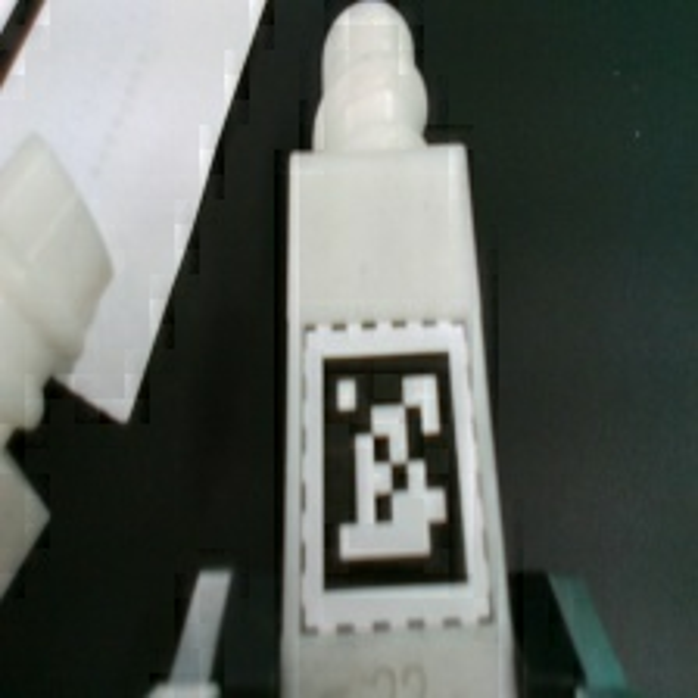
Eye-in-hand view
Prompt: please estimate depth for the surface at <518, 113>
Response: roughly 133 millimetres

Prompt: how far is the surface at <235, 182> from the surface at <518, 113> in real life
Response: roughly 76 millimetres

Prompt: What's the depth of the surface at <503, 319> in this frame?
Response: roughly 116 millimetres

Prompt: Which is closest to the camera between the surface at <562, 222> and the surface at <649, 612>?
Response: the surface at <649, 612>

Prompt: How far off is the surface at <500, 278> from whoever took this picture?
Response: roughly 119 millimetres

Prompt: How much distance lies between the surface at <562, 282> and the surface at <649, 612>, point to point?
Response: roughly 45 millimetres

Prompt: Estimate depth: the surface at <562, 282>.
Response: roughly 121 millimetres

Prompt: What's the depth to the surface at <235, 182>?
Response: roughly 116 millimetres

